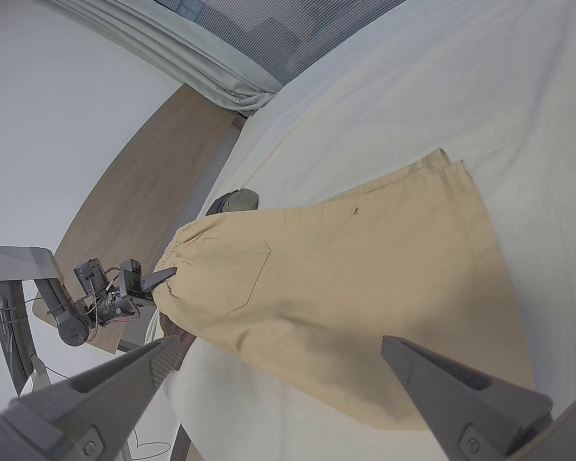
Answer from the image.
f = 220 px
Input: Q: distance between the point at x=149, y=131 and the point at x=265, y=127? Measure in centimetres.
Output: 62.0
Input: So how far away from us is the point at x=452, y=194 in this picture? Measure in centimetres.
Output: 18.9
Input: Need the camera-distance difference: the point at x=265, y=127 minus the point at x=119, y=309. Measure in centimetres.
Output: 58.9
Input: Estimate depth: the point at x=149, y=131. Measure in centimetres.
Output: 94.3
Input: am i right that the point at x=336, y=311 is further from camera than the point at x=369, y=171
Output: no
